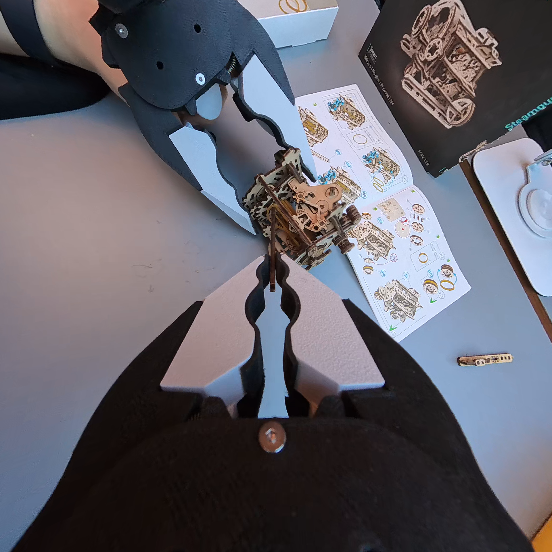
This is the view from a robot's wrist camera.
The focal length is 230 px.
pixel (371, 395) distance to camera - 2.5 in
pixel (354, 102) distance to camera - 11.7 in
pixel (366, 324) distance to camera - 3.3 in
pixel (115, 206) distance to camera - 8.2 in
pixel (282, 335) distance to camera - 8.8 in
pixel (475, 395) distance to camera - 10.4 in
